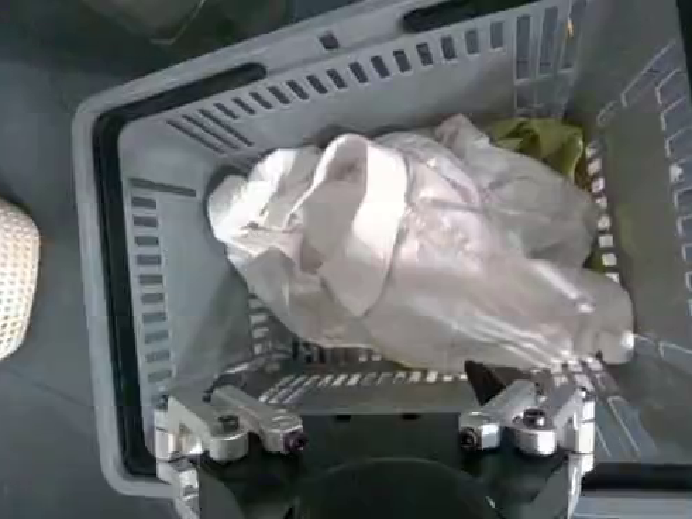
Along the camera's viewing axis, the spot at pixel (x=326, y=254) is 37.4 centimetres out.
The depth at the spot at pixel (x=65, y=50) is 59.8 centimetres.
The camera sees the spot at pixel (x=24, y=71) at a depth of 62.6 centimetres.
In camera coordinates, the spot at pixel (x=578, y=303) has a depth of 32.1 centimetres.
Seen from the camera, the spot at pixel (x=317, y=336) lies at a depth of 40.6 centimetres.
The real-world distance between the spot at pixel (x=326, y=254) and the spot at pixel (x=578, y=303) is approximately 18.9 centimetres.
The camera is separated from the spot at pixel (x=547, y=158) by 36.5 centimetres.
